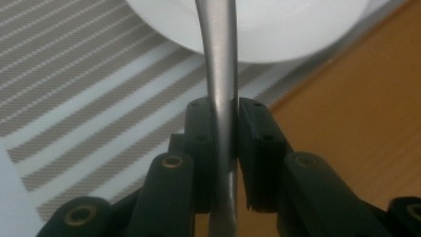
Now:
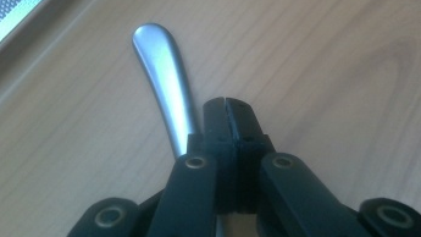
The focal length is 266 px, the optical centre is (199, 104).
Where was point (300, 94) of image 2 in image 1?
hidden
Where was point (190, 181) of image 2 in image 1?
on the gripper
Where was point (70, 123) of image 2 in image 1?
hidden
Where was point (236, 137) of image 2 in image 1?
on the gripper
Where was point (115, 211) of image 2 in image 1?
on the gripper
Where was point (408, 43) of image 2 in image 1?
out of view
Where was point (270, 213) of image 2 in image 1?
on the gripper
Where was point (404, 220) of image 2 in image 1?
on the gripper
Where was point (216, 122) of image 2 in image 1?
on the gripper
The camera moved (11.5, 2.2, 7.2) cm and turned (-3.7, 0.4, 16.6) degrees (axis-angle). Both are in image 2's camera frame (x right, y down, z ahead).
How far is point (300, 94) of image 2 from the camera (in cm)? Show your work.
Match in image 1: hidden, so can't triangulate
Depth by eye: about 11.7 cm
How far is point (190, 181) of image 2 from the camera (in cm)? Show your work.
Match in image 1: it moves with the camera, so can't triangulate
Depth by eye: about 6.3 cm
